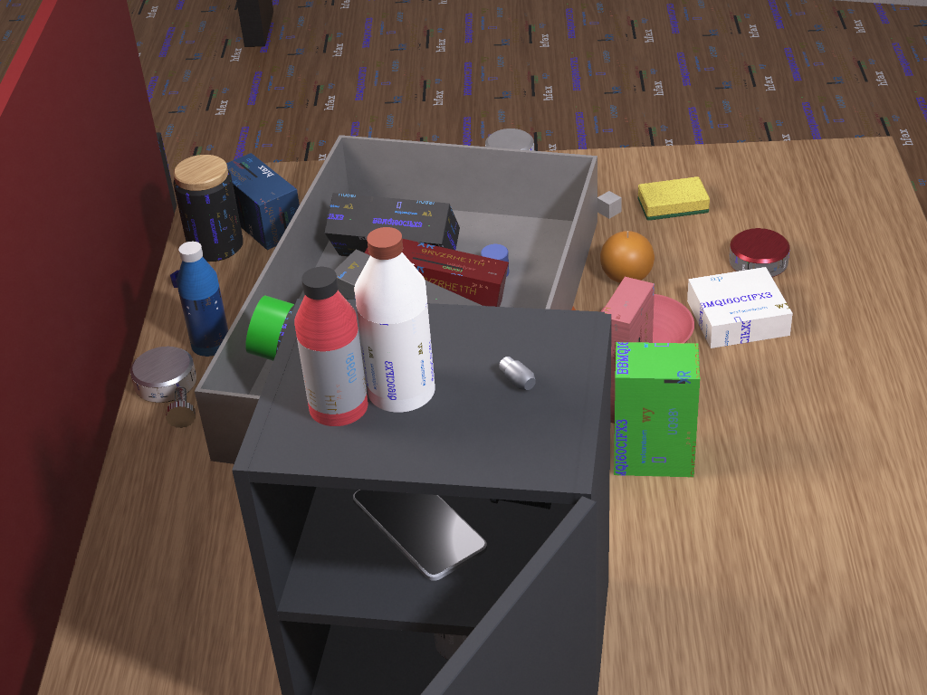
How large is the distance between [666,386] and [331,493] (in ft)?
1.413

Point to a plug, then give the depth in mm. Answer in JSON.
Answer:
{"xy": [517, 373], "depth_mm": 1337}

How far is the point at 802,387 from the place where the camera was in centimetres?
191.1

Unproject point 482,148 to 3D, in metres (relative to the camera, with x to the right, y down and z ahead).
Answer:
(0.029, -0.298, 2.181)

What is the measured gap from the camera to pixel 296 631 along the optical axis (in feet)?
4.863

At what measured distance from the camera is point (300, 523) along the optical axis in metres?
1.474

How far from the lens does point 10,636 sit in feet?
5.402

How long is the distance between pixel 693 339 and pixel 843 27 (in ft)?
8.836

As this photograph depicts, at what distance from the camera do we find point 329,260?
2.184 m

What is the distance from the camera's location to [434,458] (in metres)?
1.283

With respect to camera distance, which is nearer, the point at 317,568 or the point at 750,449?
the point at 317,568

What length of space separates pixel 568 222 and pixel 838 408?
0.546m

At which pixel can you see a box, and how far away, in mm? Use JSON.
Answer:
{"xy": [739, 307], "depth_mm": 1983}

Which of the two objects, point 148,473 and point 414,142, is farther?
point 414,142

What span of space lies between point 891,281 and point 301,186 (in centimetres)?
92.7

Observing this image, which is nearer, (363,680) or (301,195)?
(363,680)

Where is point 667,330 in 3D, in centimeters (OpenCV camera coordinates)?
(28.2, -2.3, 200.7)

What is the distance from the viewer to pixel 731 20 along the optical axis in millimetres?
4453

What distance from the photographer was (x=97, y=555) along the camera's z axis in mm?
1753
